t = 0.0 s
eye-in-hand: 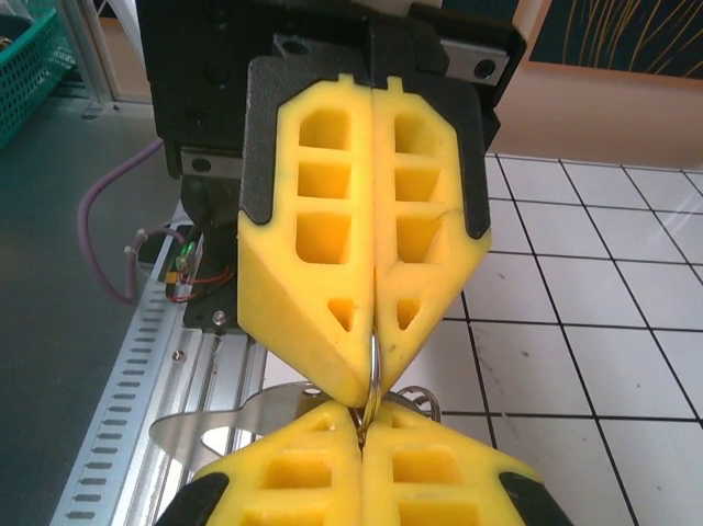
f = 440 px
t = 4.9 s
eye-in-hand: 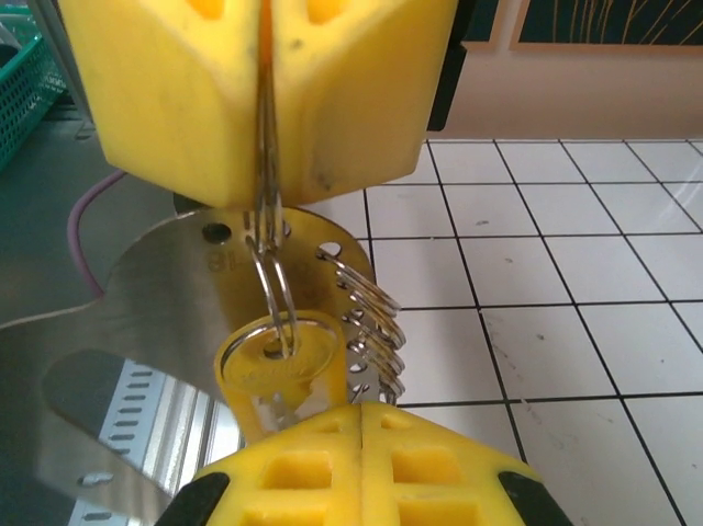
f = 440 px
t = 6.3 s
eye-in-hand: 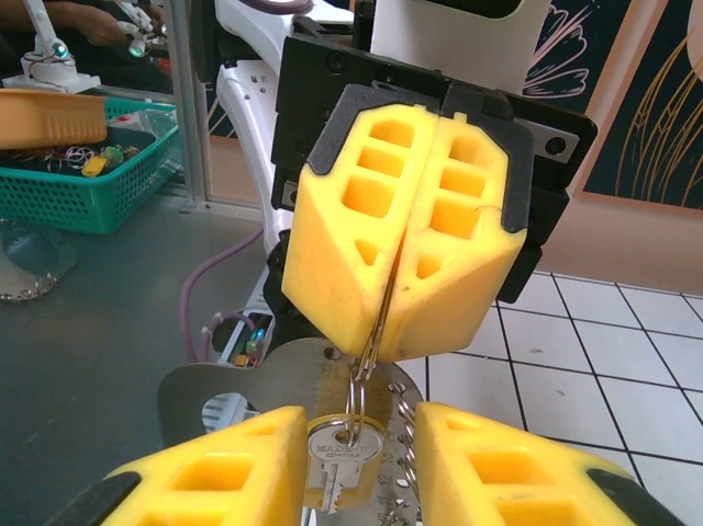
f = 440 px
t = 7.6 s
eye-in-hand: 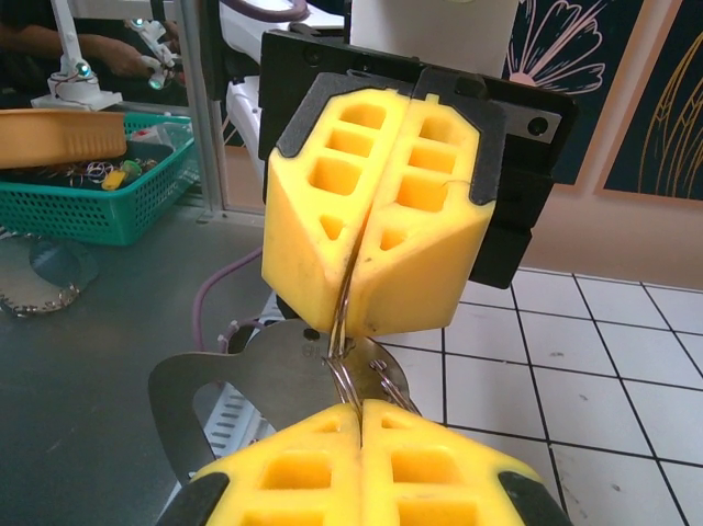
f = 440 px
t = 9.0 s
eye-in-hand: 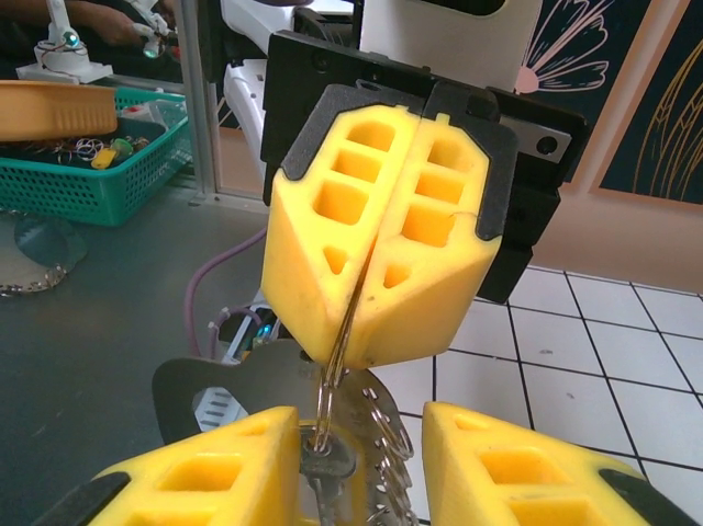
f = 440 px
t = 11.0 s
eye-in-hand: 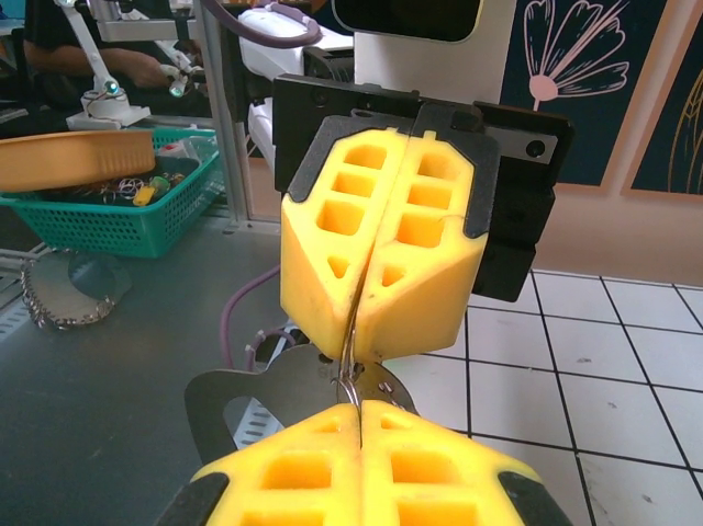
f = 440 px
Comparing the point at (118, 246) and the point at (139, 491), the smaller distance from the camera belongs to the point at (139, 491).
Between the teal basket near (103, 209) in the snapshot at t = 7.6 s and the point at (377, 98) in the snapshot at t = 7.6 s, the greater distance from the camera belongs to the teal basket near (103, 209) in the snapshot at t = 7.6 s.
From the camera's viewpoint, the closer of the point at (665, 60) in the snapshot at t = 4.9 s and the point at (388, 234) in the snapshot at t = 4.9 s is the point at (388, 234) in the snapshot at t = 4.9 s.
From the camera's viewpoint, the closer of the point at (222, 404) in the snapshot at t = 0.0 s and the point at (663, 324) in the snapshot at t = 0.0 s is the point at (222, 404) in the snapshot at t = 0.0 s.
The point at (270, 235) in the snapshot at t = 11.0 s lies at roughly 733 mm from the camera.
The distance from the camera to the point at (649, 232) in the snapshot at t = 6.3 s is 693 mm.
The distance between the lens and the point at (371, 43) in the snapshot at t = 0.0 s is 100 mm.
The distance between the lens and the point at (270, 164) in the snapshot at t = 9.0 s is 151 mm.
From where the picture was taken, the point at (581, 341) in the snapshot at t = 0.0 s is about 440 mm away.
